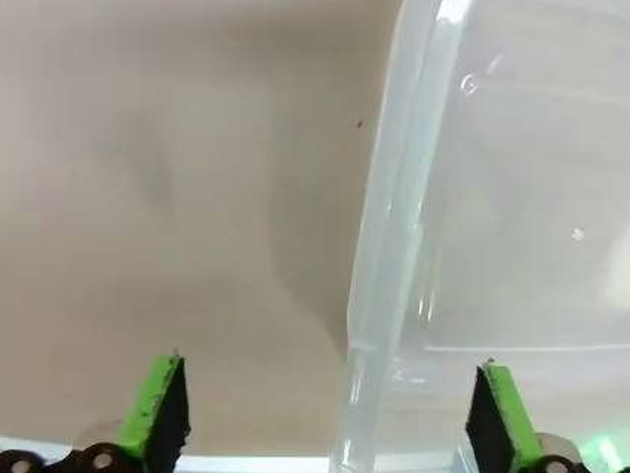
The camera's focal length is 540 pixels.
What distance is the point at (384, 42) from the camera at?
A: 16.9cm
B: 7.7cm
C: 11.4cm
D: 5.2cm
A: 16.9cm
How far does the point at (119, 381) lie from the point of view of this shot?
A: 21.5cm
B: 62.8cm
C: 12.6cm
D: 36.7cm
A: 21.5cm
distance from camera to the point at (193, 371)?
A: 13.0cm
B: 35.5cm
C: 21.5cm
C: 21.5cm
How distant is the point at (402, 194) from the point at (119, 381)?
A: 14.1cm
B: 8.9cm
A: 14.1cm
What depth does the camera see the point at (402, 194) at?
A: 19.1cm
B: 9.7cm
A: 19.1cm
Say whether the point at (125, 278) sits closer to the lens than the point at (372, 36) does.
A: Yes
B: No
B: No
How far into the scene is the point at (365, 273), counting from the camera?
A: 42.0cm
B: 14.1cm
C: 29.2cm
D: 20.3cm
D: 20.3cm
